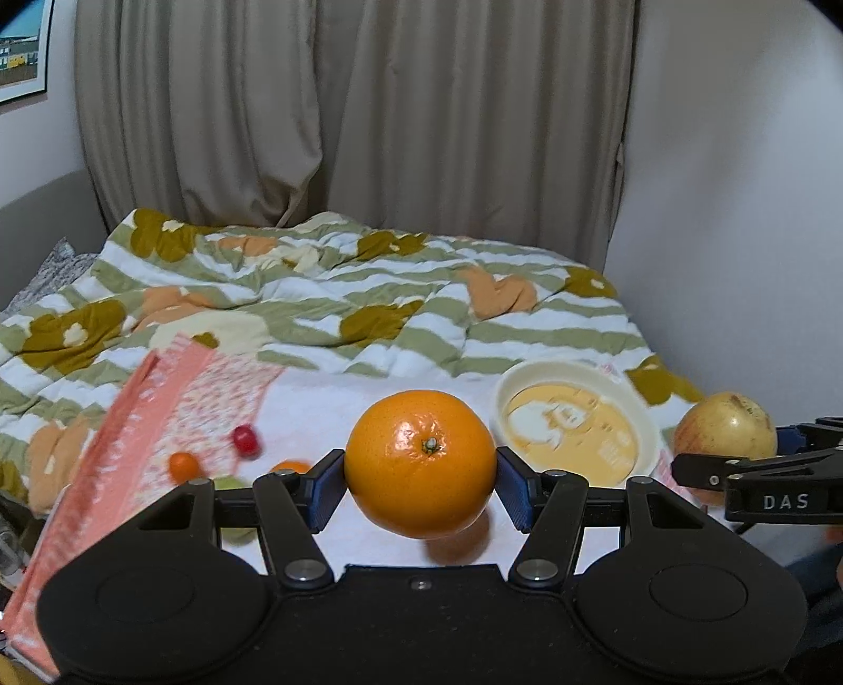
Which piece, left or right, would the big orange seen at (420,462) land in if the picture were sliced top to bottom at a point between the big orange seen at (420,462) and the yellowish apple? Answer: left
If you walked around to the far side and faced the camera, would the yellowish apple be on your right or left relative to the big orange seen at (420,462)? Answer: left
